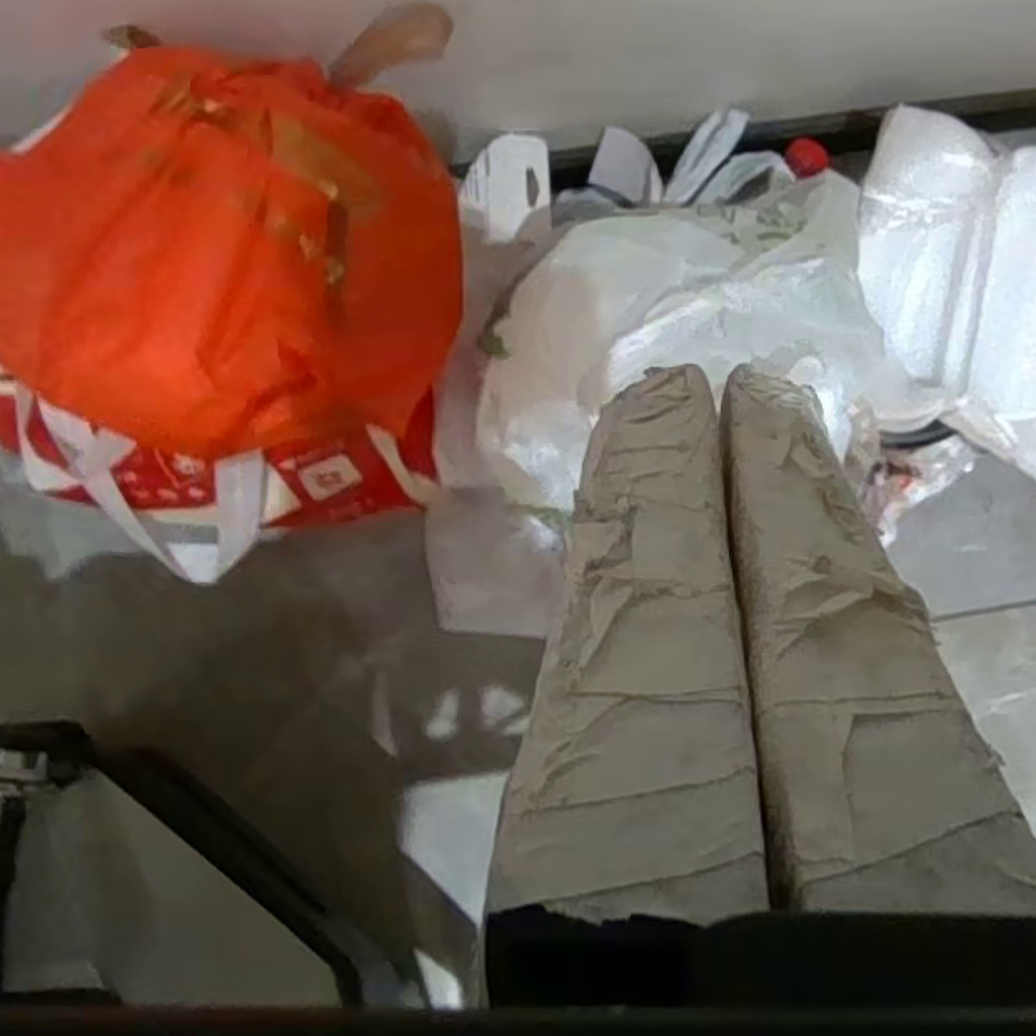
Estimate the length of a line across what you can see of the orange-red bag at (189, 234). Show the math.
Actual size: about 19.8 cm
Edges: (168, 47), (216, 458)
Size in pixels = sqrt((216 - 168)^2 + (458 - 47)^2) = 414 px
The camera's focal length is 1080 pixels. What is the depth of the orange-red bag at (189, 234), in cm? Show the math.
Distance = focal length * actual size / size in pixels = 1080 * 19.8 / 414 = 51.7 cm
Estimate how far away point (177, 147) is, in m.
0.50
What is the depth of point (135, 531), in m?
0.60
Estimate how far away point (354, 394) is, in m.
0.55
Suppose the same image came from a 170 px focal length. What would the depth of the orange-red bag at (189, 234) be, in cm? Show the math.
Distance = focal length * actual size / size in pixels = 170 * 19.8 / 414 = 8.1 cm
